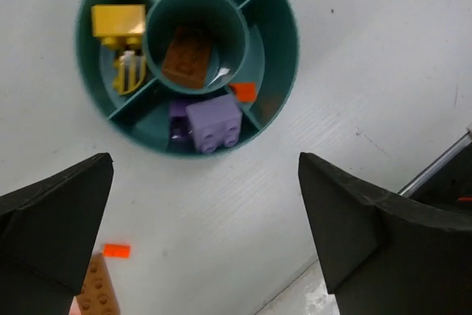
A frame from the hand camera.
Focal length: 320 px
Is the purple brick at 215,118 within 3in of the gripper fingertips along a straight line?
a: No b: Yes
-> b: Yes
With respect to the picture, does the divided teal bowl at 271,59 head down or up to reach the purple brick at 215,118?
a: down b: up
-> a: down
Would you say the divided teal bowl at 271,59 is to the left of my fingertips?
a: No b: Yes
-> a: No
